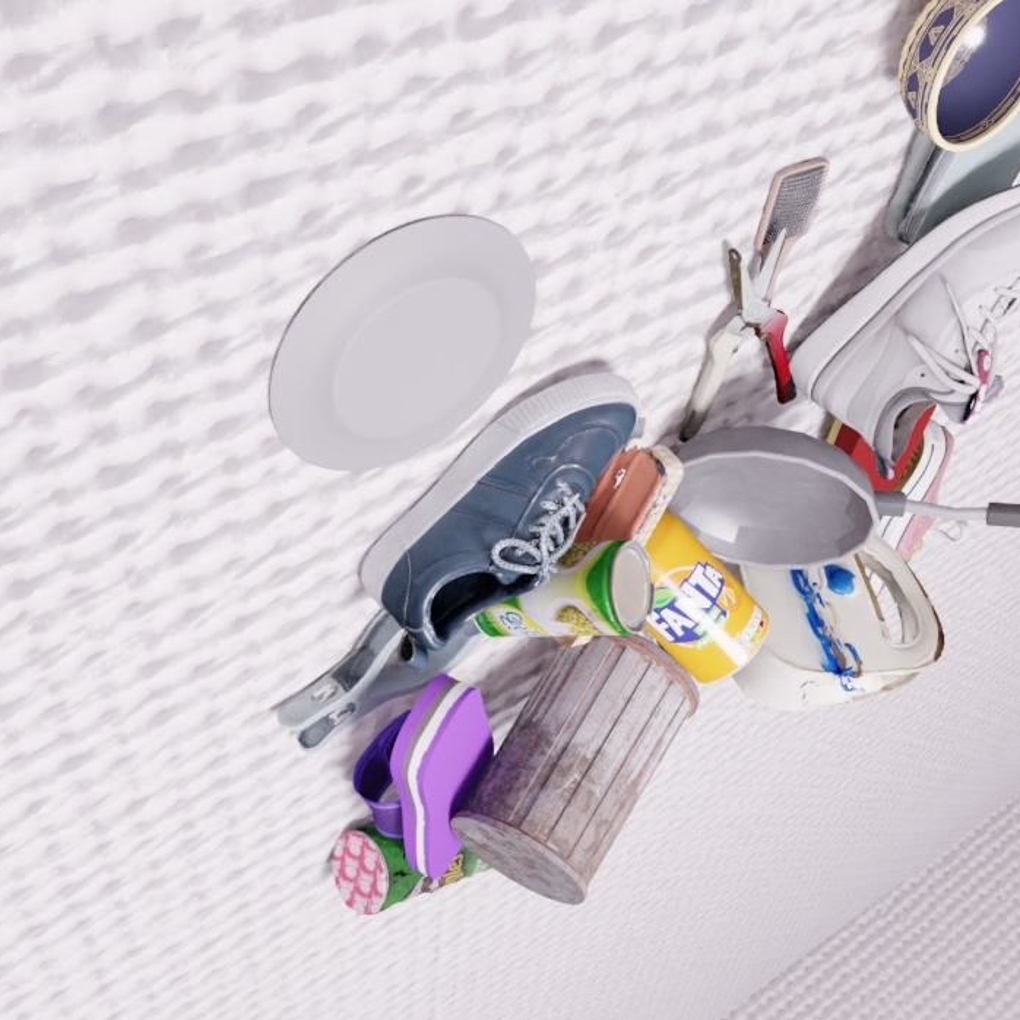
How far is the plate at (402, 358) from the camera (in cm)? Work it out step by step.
Edge pixels: (292, 451), (511, 233)
Actual size across the view ≈ 17.9 cm
Size in pixels = √((511 - 292)² + (451 - 233)²) = 309 px
Focal length ≈ 1340 px
Depth = focal length · actual size / size in pixels = 1340 · 17.9 / 309 = 77.6 cm
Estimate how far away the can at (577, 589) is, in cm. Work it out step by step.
Edge pixels: (476, 614), (652, 606)
Actual size across the view ≈ 12.5 cm
Size in pixels = √((652 - 476)² + (614 - 606)²) = 176 px
Depth = focal length · actual size / size in pixels = 1340 · 12.5 / 176 = 95.2 cm
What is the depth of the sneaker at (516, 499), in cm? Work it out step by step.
Edge pixels: (630, 385), (398, 625)
Actual size across the view ≈ 22.2 cm
Size in pixels = √((630 - 398)² + (625 - 385)²) = 334 px
Depth = focal length · actual size / size in pixels = 1340 · 22.2 / 334 = 89.1 cm
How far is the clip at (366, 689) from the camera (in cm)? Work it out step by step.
Edge pixels: (299, 743), (474, 622)
Actual size across the view ≈ 15.8 cm
Size in pixels = √((474 - 299)² + (743 - 622)²) = 213 px
Depth = focal length · actual size / size in pixels = 1340 · 15.8 / 213 = 99.4 cm
